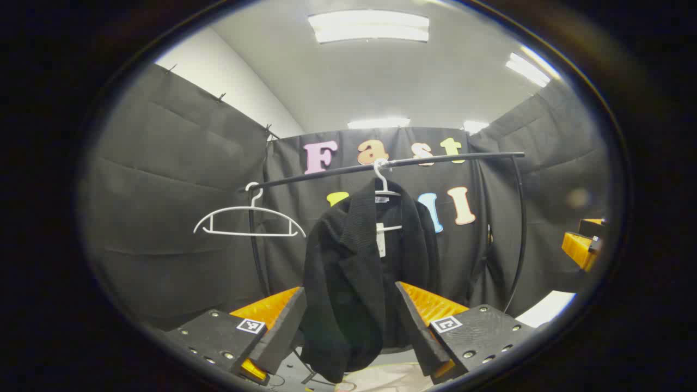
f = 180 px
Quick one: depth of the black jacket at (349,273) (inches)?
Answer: Approx. 12.3 inches
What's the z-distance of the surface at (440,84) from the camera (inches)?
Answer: Approx. 60.8 inches
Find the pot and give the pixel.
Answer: Can't see any pot
